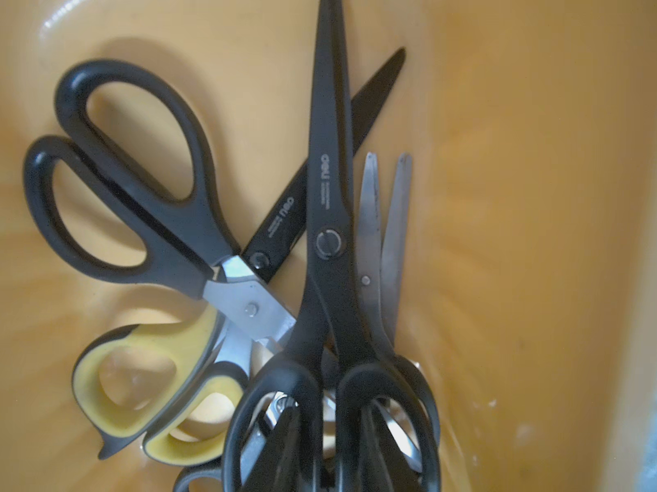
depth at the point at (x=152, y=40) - 9.7 cm.
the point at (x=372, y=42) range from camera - 9.4 cm.
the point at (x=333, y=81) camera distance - 9.4 cm.
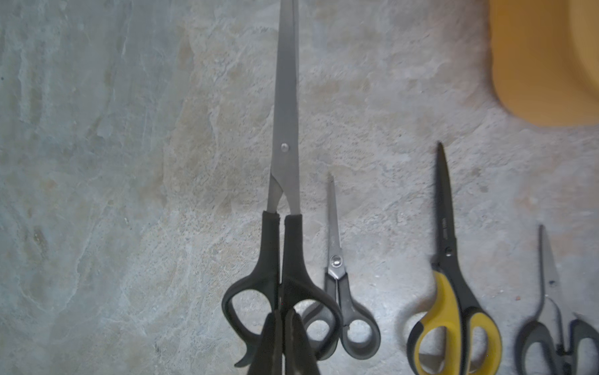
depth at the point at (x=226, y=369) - 18.8 cm.
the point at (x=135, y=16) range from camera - 18.5 cm.
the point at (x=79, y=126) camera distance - 19.1 cm.
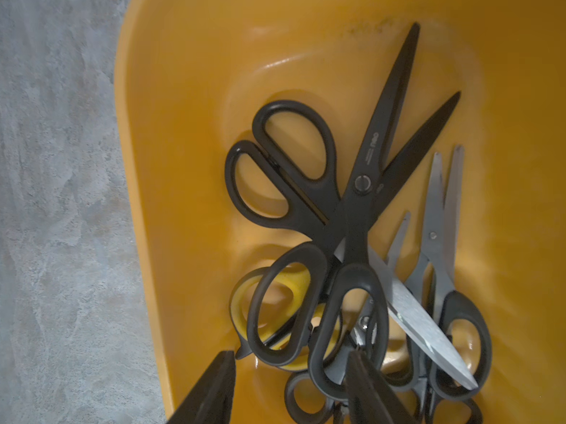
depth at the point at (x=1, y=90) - 22.0 cm.
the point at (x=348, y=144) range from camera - 13.9 cm.
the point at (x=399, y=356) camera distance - 14.1 cm.
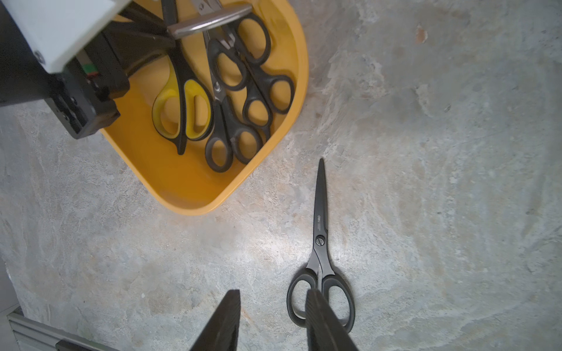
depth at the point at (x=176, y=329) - 31.1 cm.
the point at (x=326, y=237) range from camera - 19.8 cm.
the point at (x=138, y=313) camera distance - 33.3 cm.
